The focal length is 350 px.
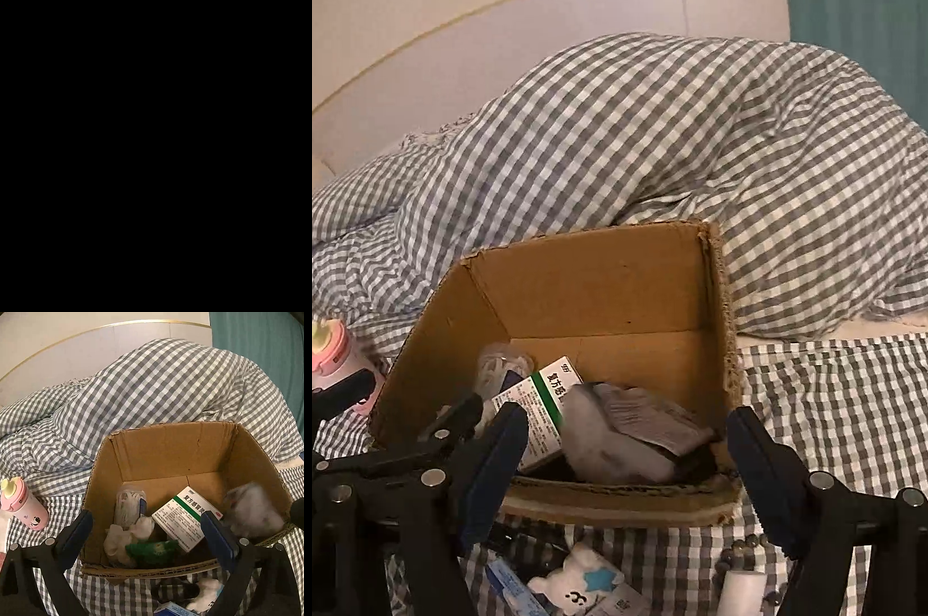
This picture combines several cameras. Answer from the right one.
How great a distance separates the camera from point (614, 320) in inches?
14.44

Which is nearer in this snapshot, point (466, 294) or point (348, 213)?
point (466, 294)

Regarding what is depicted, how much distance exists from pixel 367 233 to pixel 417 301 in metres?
0.153

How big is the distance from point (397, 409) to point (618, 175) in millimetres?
279

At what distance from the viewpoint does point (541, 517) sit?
24.3 cm

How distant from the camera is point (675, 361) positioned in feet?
1.134

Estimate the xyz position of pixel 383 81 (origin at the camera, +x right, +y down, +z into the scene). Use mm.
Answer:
(-892, -855, 845)

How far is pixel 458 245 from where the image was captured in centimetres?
33.6

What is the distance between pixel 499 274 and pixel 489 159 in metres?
0.119

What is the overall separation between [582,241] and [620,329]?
0.116 meters

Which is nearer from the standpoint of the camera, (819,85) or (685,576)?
(685,576)

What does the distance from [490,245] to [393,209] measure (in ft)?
0.817

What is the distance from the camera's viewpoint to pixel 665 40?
0.947ft

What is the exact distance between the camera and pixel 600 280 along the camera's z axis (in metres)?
0.329

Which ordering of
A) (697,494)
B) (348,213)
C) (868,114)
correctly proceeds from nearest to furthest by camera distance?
(697,494)
(868,114)
(348,213)

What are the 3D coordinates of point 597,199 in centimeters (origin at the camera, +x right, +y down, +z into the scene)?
(-2.0, -10.1, 30.7)

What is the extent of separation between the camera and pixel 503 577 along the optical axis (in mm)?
197

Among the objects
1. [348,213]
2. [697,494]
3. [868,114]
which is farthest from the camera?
[348,213]

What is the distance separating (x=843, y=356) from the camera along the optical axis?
1.028ft

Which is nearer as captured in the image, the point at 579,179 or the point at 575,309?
the point at 579,179

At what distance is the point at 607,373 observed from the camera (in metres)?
0.351

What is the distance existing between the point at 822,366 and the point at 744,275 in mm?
131

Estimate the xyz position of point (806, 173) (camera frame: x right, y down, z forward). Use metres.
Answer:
(0.183, -0.134, 0.287)
